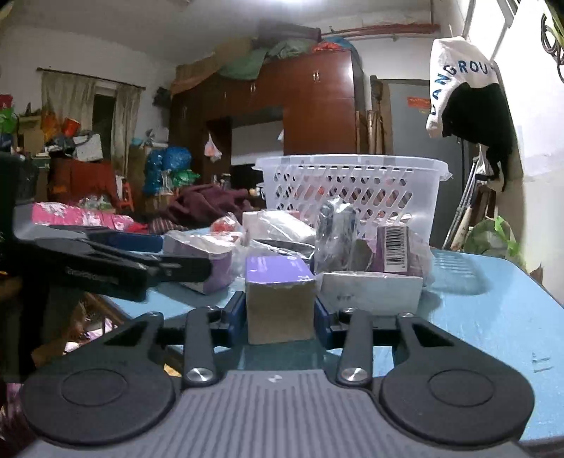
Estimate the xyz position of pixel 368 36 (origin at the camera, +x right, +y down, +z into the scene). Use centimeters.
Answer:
(108.9, -245.9, 242.6)

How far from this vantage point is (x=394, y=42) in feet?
7.616

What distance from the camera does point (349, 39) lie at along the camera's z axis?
2551 millimetres

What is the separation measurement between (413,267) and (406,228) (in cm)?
3.0

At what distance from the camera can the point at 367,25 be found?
91.45 inches

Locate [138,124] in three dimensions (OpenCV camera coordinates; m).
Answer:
(-2.166, -1.686, 3.324)

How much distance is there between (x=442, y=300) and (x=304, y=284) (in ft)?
0.498

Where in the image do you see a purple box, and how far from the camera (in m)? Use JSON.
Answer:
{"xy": [280, 301], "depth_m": 0.121}

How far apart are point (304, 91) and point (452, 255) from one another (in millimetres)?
2617

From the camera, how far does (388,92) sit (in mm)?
2393

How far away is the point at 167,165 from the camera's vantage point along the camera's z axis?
309.1 centimetres

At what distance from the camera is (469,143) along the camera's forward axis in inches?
80.44

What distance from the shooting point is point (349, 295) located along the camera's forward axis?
0.549 ft

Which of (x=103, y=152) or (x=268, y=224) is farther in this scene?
(x=103, y=152)

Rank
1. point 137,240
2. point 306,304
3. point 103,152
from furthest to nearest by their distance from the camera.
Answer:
point 103,152 → point 137,240 → point 306,304

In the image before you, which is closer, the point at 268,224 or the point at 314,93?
the point at 268,224

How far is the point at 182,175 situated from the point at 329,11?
2.856 m

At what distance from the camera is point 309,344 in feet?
0.422
